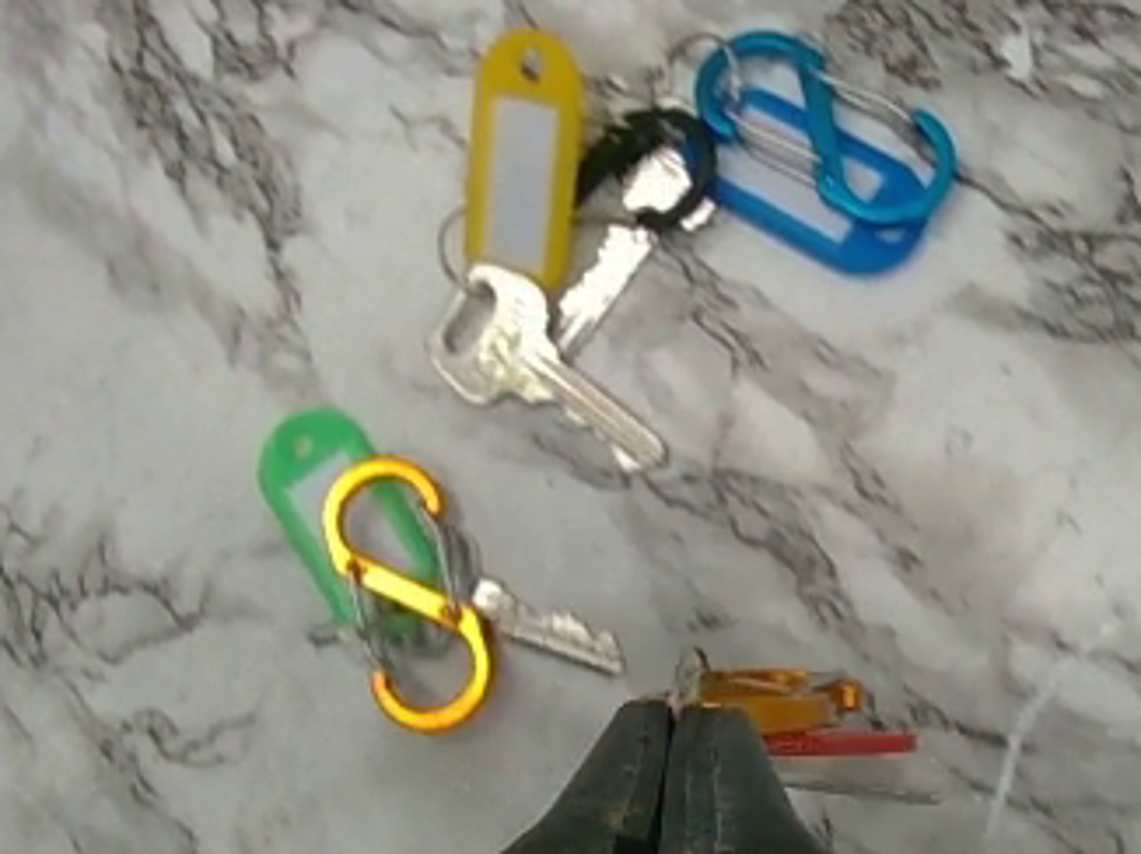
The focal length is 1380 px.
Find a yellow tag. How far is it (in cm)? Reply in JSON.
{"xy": [530, 96], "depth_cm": 24.4}
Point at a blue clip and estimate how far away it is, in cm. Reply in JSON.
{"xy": [817, 159], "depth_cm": 24.0}
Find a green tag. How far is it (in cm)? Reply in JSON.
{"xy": [309, 449], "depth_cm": 26.4}
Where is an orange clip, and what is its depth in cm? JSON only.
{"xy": [351, 561], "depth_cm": 25.0}
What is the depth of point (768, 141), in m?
0.247
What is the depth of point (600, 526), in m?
0.248
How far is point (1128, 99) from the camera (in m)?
0.233
